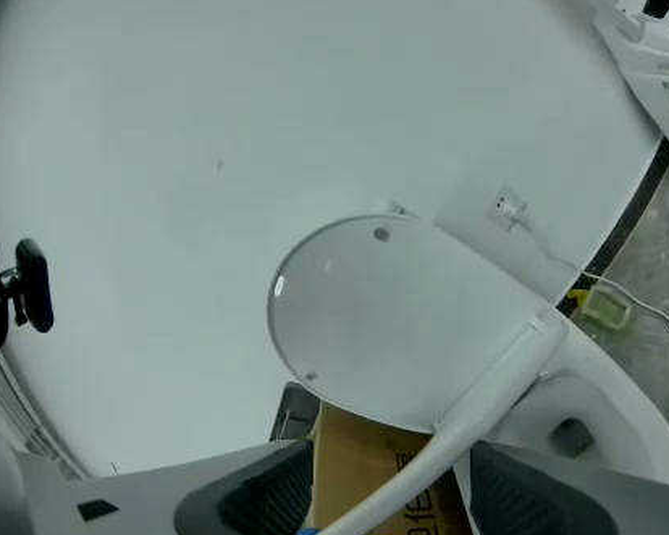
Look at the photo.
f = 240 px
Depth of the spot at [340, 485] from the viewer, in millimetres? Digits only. 355
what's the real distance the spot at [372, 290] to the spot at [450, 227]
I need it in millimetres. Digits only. 309
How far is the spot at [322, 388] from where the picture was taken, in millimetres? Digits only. 414
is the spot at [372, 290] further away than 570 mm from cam no
